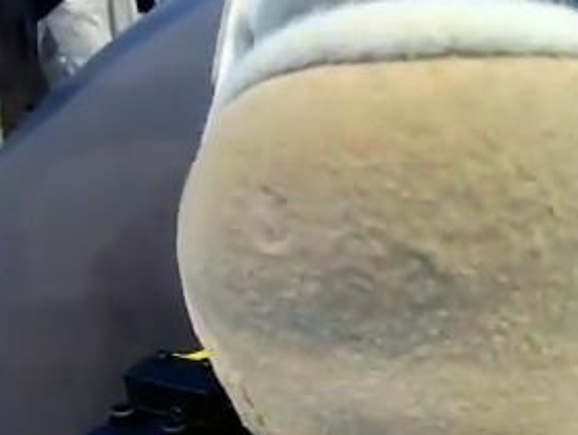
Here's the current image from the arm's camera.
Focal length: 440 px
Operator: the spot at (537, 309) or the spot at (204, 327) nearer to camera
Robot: the spot at (537, 309)
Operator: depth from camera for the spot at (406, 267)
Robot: 48 mm
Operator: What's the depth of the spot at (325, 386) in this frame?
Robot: 56 mm
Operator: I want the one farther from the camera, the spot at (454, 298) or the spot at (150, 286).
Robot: the spot at (150, 286)
